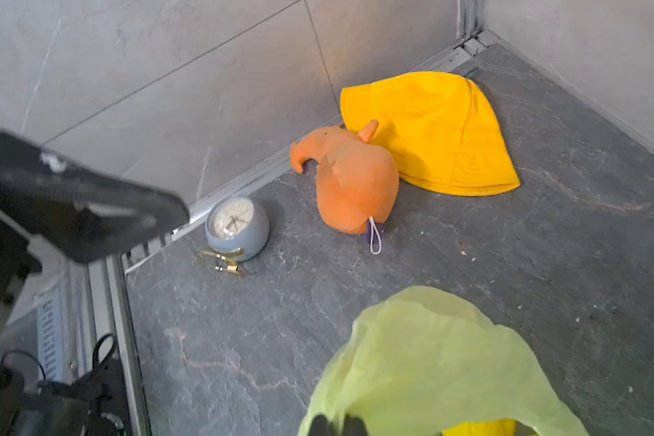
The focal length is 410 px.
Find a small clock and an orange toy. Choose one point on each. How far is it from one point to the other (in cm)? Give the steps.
Small clock: pixel (237, 220), depth ≈ 55.8 cm
Orange toy: pixel (356, 166), depth ≈ 51.0 cm
Gap in the image plane ≈ 17.2 cm
Depth gap = 55.8 - 51.0 = 4.8 cm
Distance = √(gap in the image plane² + depth gap²) = √(17.2² + 4.8²) = 17.9 cm
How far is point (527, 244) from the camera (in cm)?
50.2
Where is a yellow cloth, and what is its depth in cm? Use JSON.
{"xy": [430, 108], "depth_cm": 61.4}
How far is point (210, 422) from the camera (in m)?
0.48
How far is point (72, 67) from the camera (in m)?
0.49
